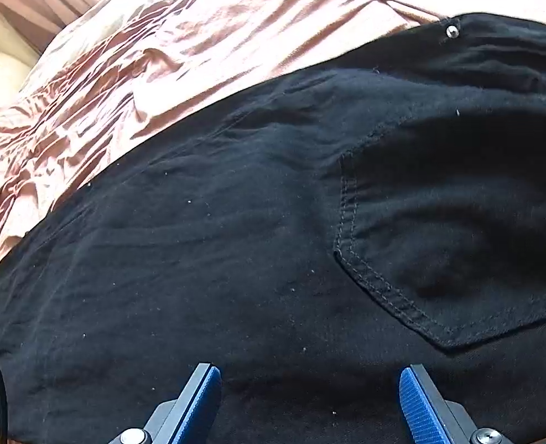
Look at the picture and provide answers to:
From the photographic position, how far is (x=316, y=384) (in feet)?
0.451

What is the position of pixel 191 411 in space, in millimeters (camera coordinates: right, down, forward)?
(-24, 52, 86)

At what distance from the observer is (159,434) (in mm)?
73

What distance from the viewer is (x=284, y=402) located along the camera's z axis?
0.140 m

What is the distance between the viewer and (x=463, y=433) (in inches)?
2.55

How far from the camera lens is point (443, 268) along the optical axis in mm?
144

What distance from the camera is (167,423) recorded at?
79 mm

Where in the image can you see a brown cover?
(213, 35)

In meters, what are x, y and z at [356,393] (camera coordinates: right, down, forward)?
(0.034, 0.071, 0.131)

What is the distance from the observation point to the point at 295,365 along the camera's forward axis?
142 millimetres

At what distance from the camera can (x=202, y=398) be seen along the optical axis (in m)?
0.096
